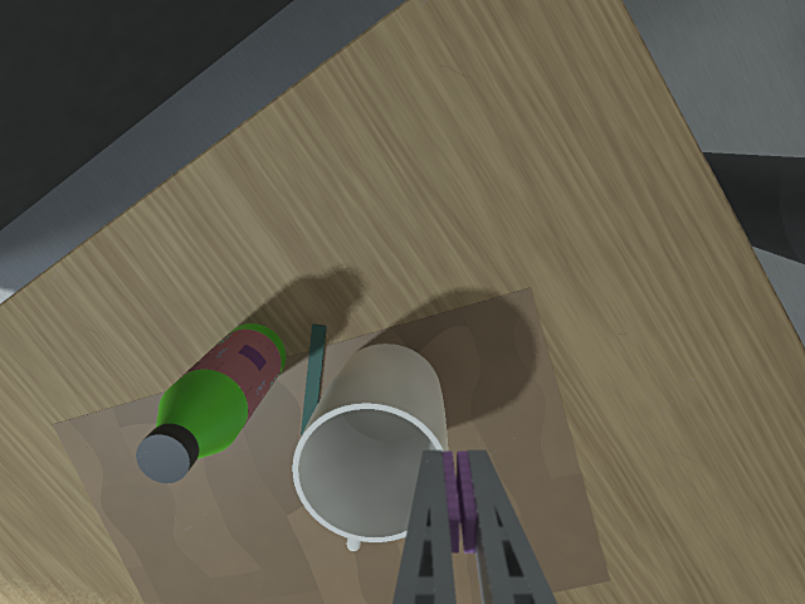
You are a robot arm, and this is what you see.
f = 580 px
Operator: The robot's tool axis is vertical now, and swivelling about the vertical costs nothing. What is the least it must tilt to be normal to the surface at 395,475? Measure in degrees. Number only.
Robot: 87
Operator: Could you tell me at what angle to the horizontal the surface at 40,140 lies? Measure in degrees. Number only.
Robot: 90
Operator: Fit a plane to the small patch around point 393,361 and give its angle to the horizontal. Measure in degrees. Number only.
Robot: 87
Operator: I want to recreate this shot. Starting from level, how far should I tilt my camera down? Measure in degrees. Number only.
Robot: 74
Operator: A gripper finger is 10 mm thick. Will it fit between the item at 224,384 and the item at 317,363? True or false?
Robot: true
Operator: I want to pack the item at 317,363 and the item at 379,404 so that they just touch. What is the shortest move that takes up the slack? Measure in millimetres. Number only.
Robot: 12
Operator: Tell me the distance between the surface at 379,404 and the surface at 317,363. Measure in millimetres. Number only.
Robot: 132
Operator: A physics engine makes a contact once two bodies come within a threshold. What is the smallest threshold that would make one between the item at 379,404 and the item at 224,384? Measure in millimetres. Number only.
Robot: 38
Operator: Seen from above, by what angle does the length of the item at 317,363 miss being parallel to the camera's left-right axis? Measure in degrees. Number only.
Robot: 82
